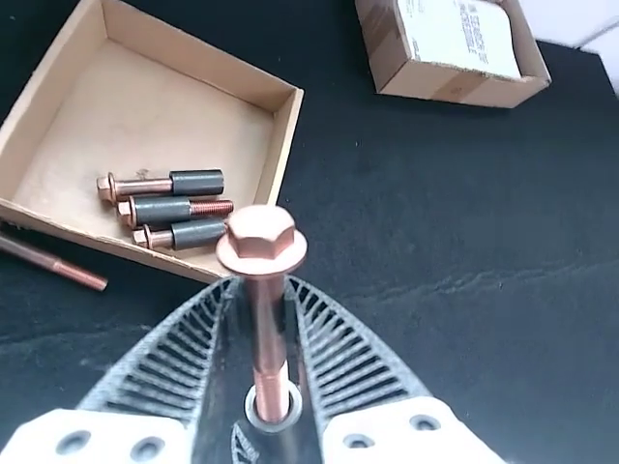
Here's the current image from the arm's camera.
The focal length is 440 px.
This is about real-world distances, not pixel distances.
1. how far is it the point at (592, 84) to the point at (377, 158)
About 37.3 centimeters
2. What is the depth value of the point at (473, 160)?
About 42.6 centimeters
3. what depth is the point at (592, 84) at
About 56.0 centimeters
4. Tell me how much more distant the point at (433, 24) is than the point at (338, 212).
About 6.1 centimeters
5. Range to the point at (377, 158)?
About 38.1 centimeters
